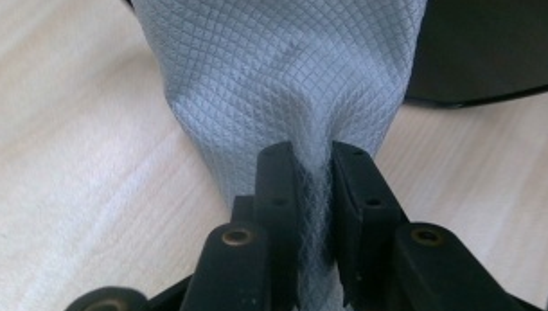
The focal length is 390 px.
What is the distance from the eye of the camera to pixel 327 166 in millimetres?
93

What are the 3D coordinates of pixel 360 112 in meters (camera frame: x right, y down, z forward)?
(0.021, -0.011, 0.097)

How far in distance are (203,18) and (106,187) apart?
0.074m

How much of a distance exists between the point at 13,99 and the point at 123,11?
0.160 ft

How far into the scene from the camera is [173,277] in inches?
5.12

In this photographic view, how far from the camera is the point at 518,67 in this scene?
0.414ft

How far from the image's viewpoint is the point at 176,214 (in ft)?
0.439

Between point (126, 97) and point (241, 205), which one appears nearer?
point (241, 205)

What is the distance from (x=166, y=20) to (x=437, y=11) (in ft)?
0.276

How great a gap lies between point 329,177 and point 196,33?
0.148 ft

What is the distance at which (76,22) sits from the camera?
5.48 inches

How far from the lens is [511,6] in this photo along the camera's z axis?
0.109 meters

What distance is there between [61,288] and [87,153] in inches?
1.72

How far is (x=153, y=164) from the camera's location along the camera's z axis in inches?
5.33

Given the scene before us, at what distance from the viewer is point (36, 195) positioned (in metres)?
0.126

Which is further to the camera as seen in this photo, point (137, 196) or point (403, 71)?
point (137, 196)

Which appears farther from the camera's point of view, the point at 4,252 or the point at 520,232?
the point at 520,232

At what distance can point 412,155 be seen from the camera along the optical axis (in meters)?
0.155

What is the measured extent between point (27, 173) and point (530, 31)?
0.533ft

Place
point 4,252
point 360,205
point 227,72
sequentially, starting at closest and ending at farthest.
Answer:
point 360,205, point 227,72, point 4,252

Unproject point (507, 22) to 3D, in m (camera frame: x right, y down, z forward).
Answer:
(0.069, -0.039, 0.114)

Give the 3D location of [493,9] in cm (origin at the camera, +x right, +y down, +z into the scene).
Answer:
(6.4, -4.2, 11.2)

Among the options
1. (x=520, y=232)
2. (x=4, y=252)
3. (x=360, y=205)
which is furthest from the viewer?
(x=520, y=232)
